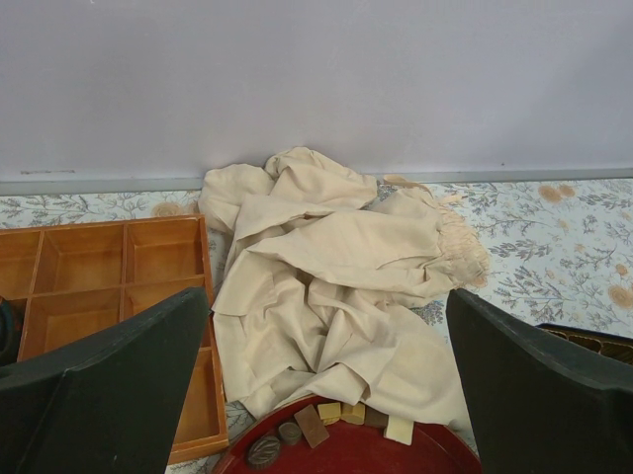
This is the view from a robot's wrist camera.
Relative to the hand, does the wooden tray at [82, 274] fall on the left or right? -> left
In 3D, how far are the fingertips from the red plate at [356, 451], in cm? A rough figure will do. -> 33
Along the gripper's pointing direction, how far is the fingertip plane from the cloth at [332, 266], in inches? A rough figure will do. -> 8
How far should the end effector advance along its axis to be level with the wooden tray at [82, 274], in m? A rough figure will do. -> 0.20
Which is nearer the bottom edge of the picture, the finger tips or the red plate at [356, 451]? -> the red plate at [356, 451]
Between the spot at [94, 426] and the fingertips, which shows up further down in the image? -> the spot at [94, 426]
